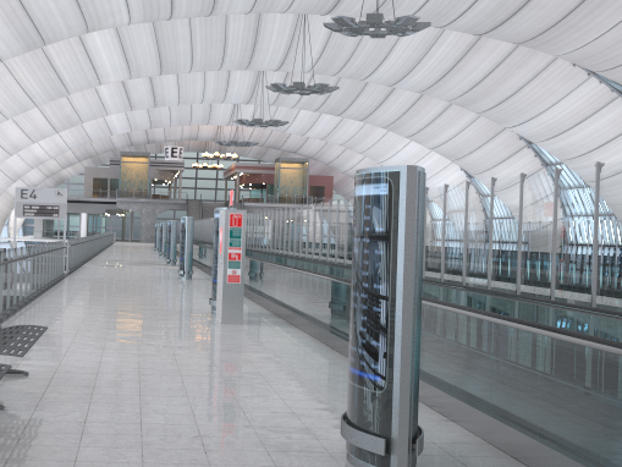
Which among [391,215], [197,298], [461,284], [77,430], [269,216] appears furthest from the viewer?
[269,216]

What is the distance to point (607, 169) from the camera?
397 inches

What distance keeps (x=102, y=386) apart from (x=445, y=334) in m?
3.10

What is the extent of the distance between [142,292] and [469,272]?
12179 millimetres

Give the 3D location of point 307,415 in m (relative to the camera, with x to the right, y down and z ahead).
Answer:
(-0.04, 1.46, 8.80)

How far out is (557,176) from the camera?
36.7 feet

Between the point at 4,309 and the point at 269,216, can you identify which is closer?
the point at 4,309

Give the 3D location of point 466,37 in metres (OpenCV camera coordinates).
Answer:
(8.76, -11.19, 63.04)

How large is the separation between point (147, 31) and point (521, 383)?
55771 mm

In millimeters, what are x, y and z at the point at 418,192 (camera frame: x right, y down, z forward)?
(632, -244, 6559)

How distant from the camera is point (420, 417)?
8982mm

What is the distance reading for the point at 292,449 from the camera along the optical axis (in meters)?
7.36

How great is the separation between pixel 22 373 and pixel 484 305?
523 cm

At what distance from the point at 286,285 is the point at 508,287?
278 inches

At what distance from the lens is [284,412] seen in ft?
29.1

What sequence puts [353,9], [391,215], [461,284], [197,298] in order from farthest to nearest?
[353,9] > [197,298] > [461,284] > [391,215]

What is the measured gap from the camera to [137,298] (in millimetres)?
22342

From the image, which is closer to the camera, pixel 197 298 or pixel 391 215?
pixel 391 215

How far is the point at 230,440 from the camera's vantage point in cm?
754

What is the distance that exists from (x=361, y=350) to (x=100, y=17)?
4269 centimetres

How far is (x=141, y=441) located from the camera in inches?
288

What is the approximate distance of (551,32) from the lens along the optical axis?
5017 cm
